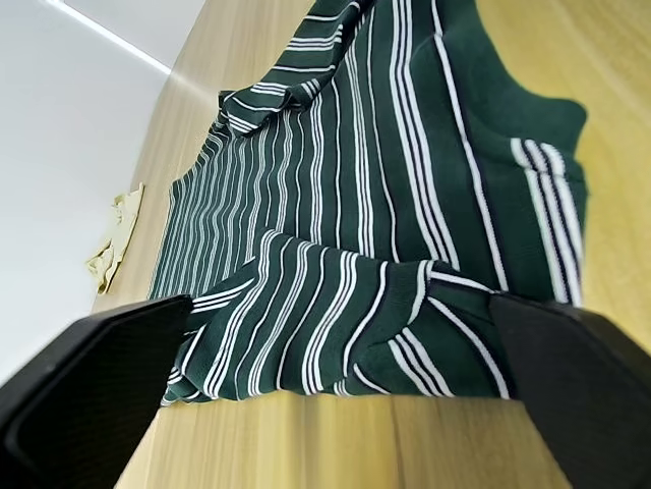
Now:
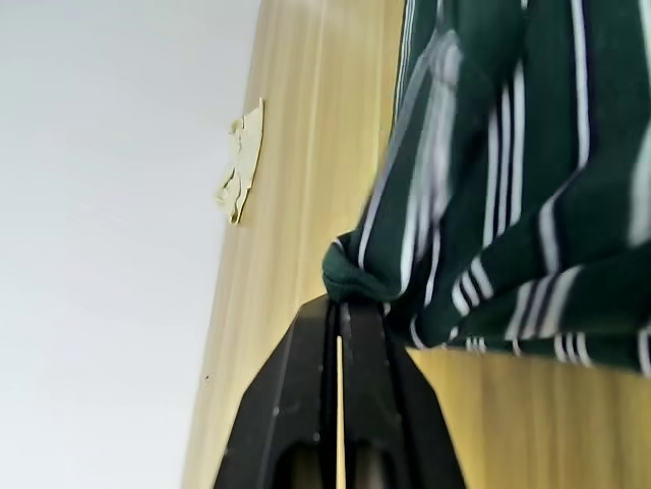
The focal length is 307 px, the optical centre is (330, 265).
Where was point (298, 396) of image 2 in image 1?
on the gripper
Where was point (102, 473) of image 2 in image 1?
out of view
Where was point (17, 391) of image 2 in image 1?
out of view
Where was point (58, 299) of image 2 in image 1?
out of view
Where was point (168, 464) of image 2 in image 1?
out of view
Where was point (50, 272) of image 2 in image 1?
out of view
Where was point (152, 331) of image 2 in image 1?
out of view
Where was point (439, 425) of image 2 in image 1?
on the gripper
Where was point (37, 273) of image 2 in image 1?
out of view
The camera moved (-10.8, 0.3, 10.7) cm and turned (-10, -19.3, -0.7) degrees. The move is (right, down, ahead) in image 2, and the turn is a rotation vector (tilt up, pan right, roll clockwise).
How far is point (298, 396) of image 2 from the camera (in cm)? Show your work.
In image 1: it moves with the camera, so can't triangulate
Estimated depth: about 5.9 cm
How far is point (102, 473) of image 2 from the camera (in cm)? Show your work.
In image 1: out of view, so can't triangulate
Estimated depth: about 53.1 cm
